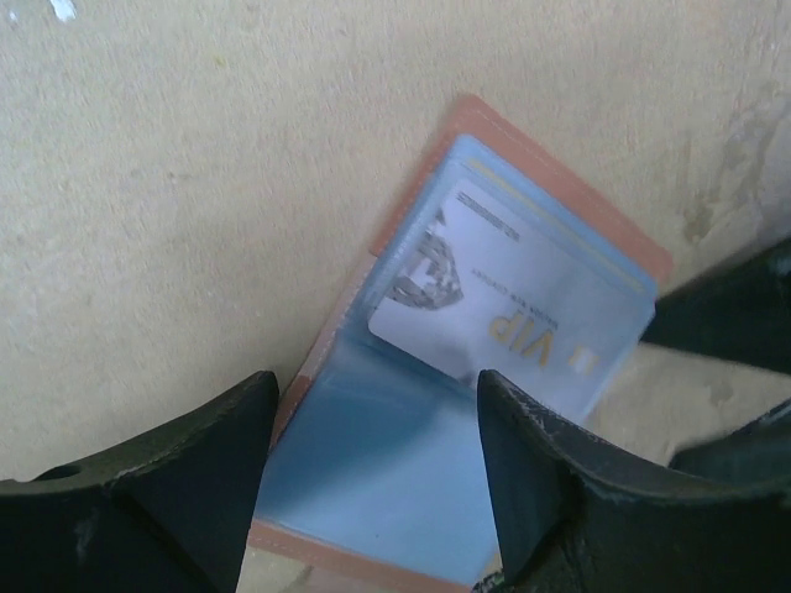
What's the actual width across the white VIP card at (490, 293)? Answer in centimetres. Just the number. 5.5
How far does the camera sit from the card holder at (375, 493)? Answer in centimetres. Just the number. 16.4
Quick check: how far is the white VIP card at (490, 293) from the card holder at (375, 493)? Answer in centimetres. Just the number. 7.8
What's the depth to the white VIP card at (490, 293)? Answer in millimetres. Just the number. 152
